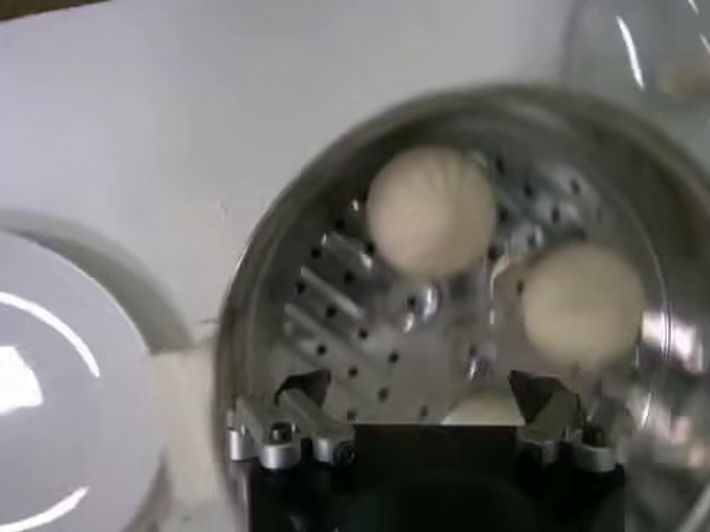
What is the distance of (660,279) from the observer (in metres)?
0.289

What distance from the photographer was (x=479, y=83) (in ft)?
1.427

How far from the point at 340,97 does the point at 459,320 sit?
9.29 inches

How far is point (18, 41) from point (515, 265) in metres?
0.430

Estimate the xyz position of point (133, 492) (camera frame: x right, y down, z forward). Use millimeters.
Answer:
(-194, 200, 433)

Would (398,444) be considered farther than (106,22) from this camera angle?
No

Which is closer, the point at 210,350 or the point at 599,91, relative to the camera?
the point at 210,350

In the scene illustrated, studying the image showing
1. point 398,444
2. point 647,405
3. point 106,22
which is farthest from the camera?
point 106,22

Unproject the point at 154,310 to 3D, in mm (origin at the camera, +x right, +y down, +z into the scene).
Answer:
(-175, 39, 432)

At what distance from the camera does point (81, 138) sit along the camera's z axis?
1.367 ft

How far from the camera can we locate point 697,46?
44.5 centimetres

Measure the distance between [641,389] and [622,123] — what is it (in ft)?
0.572

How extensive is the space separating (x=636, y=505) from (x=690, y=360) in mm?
94

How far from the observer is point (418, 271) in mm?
269

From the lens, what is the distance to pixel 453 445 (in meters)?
0.154

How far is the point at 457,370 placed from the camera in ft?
1.023

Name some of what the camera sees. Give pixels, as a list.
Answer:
- basket (352, 289)

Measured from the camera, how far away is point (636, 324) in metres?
0.276
